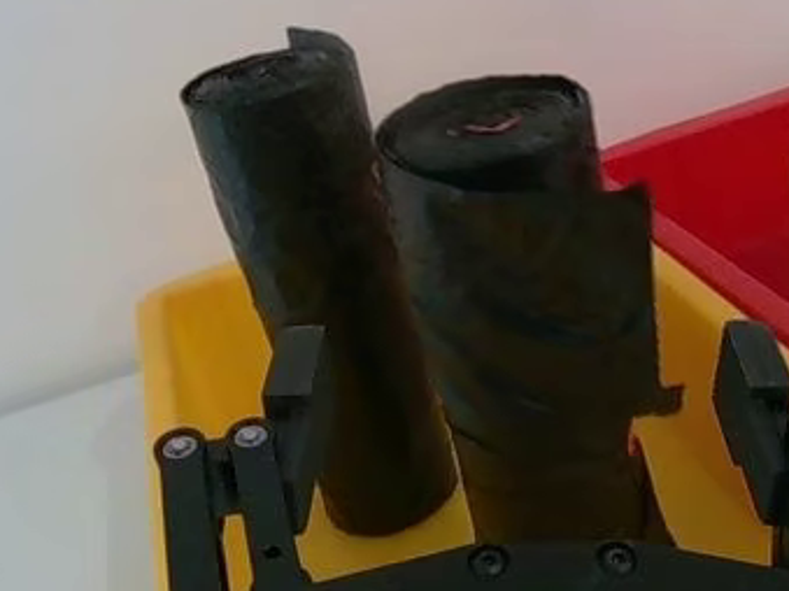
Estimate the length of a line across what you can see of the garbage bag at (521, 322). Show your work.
True size ~ 5.1 cm
Edges: (424, 346), (652, 291)
Size in pixels = sqrt((652 - 424)**2 + (346 - 291)**2) = 235 px
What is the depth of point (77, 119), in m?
0.395
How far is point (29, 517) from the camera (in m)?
0.359
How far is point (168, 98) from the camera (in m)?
0.405
